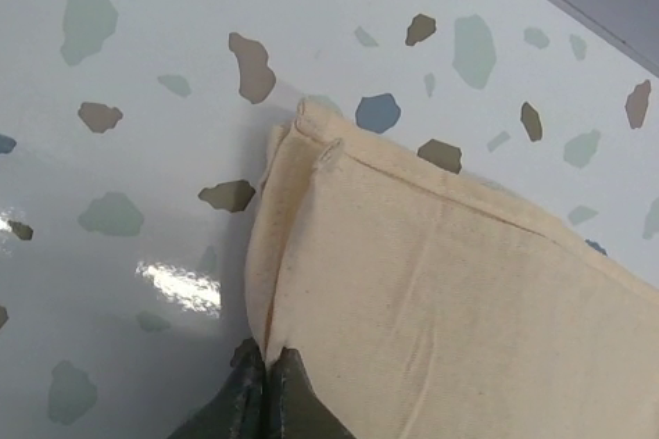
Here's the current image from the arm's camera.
Q1. State the distance between the gripper fingertips and the cloth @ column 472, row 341.
[A] 6.9 centimeters
[B] 33.4 centimeters
[C] 3.1 centimeters
[D] 15.2 centimeters
A1. [A] 6.9 centimeters

